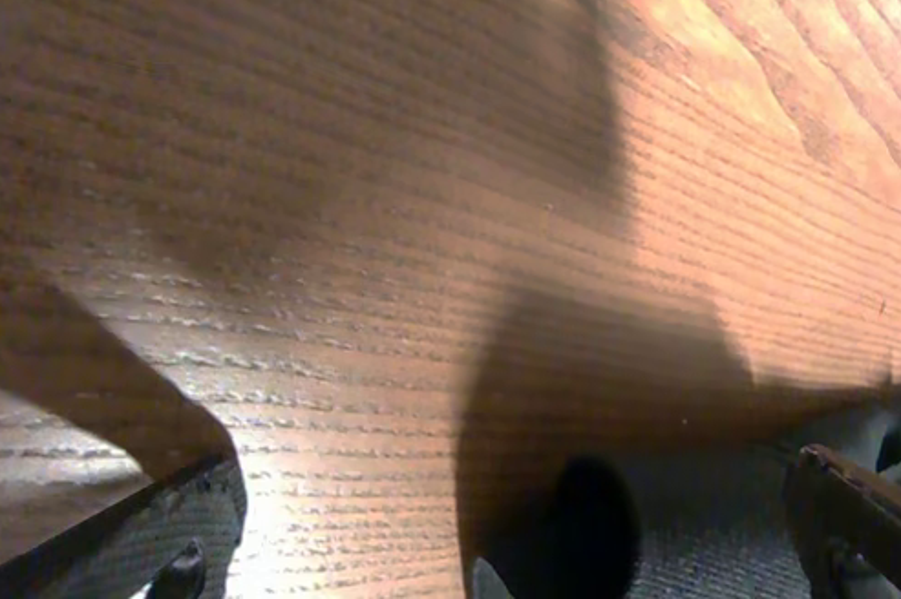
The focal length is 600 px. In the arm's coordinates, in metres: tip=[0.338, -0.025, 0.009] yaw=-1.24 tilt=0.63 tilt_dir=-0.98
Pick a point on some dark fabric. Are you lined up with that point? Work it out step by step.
Dark fabric: at (662, 526)
Going straight down, the gripper lands at: (426, 410)
Error right in the picture ≈ 0.033 m
Error up in the picture ≈ -0.021 m
Picture right, in the arm's axes = (cos(yaw), sin(yaw)) = (cos(-1.24), sin(-1.24)) = (0.325, -0.946)
Picture up, in the arm's axes = (-sin(yaw), cos(yaw)) = (0.946, 0.325)
Move = error right · picture right + error up · picture up = 0.033 · (0.325, -0.946) + (-0.021) · (0.946, 0.325) = (-0.009, -0.038) m
New position = tip + move = (0.338, -0.025) + (-0.009, -0.038) = (0.329, -0.063) m
Distance to move = √((-0.009)² + (-0.038)²) = 0.039 m
Lined up (within 0.02 m)? 0.039 ≥ 0.02, so no
